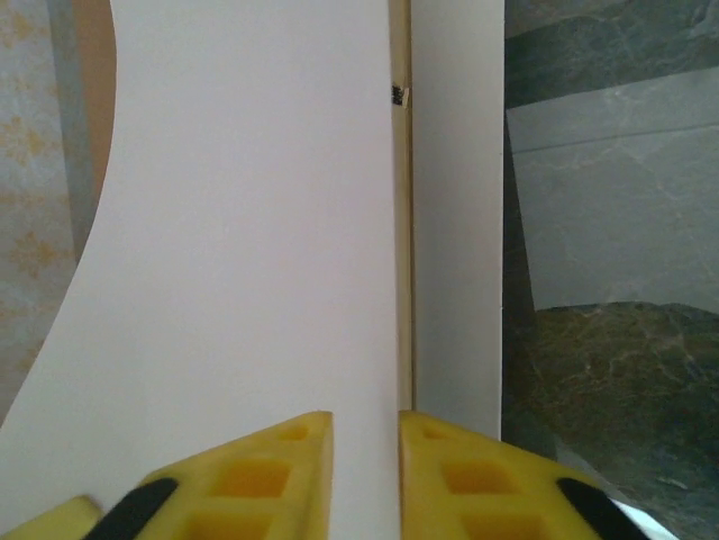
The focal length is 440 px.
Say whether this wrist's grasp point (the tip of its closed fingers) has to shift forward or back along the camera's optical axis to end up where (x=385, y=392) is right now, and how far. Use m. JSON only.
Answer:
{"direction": "forward", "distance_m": 0.031}

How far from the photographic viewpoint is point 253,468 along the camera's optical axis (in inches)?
2.84

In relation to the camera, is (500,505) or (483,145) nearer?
(500,505)

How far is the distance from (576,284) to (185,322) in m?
0.14

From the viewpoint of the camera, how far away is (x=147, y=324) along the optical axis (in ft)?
0.58

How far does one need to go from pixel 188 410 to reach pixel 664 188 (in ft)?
0.56

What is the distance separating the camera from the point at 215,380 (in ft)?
0.53

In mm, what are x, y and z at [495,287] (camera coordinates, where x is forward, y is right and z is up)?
(112, 34, -5)

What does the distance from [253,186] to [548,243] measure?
95mm

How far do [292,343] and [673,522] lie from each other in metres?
0.11

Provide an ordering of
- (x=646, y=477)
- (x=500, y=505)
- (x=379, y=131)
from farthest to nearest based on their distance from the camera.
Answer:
(x=379, y=131) > (x=646, y=477) > (x=500, y=505)

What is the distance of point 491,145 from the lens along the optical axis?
111 mm

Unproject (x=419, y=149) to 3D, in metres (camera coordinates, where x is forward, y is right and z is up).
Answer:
(0.117, 0.015, 0.031)

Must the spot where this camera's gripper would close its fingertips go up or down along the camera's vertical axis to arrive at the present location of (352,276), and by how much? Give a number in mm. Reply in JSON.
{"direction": "up", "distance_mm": 32}

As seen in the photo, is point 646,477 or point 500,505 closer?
point 500,505

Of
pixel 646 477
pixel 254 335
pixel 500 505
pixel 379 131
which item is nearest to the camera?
pixel 500 505

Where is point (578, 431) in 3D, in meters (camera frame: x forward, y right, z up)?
(0.107, 0.053, -0.041)

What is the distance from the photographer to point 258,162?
0.480ft

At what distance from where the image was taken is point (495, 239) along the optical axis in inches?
4.41

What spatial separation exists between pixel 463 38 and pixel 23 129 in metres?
0.64

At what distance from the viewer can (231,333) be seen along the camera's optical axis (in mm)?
156

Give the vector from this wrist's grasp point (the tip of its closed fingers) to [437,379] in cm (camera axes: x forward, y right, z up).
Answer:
(2.6, 2.0, 0.4)

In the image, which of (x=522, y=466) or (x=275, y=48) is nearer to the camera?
(x=522, y=466)

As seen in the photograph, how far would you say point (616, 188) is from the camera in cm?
9.6

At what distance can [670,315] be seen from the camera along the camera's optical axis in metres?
0.09

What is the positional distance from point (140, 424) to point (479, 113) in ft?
0.58

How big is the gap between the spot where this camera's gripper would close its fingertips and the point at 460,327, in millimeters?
38
